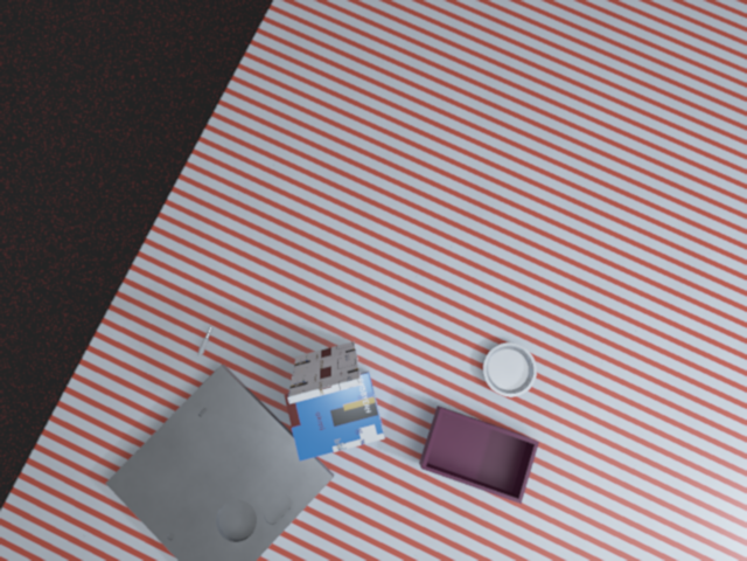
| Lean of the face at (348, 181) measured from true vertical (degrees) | 90 |
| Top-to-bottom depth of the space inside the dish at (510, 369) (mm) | 9 |
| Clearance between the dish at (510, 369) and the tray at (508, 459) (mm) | 41 |
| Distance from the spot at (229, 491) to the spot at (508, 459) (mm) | 369 |
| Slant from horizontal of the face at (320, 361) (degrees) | 72 |
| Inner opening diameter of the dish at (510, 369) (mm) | 65 |
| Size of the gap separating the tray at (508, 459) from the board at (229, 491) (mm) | 113 |
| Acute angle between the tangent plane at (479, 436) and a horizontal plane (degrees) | 0 |
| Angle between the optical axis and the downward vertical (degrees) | 8 |
